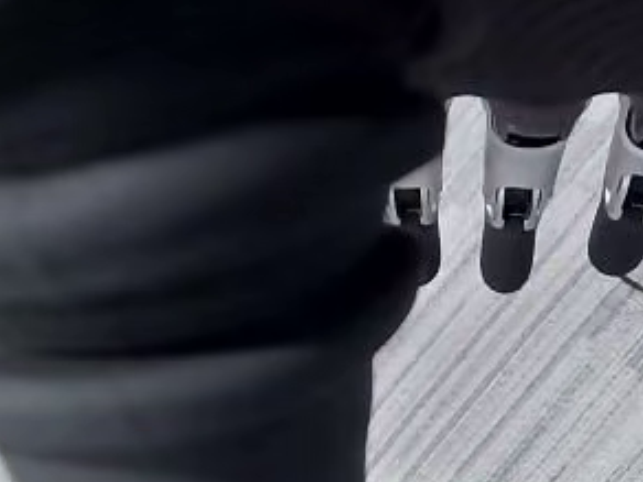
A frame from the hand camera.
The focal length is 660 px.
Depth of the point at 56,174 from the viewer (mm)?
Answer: about 64 mm
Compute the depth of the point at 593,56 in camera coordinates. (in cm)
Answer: about 8.4 cm
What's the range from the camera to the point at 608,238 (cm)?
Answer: about 16.5 cm
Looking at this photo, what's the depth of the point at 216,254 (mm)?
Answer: about 66 mm
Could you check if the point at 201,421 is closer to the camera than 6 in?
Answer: yep
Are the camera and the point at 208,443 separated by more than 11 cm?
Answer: nope
